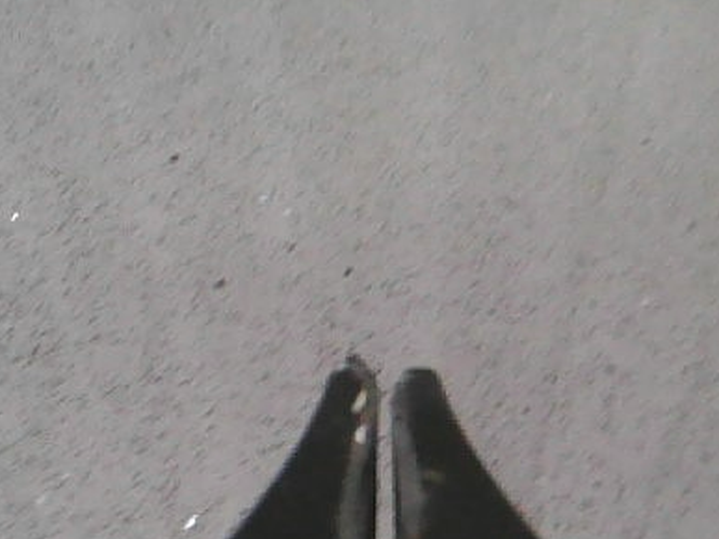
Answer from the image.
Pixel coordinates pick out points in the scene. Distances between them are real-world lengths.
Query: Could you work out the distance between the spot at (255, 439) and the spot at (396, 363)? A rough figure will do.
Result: Approx. 67mm.
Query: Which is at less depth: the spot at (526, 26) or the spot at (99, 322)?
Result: The spot at (99, 322).
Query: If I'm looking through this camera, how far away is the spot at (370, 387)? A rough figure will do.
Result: Approx. 107mm.
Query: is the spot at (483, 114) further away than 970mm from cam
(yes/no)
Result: No.
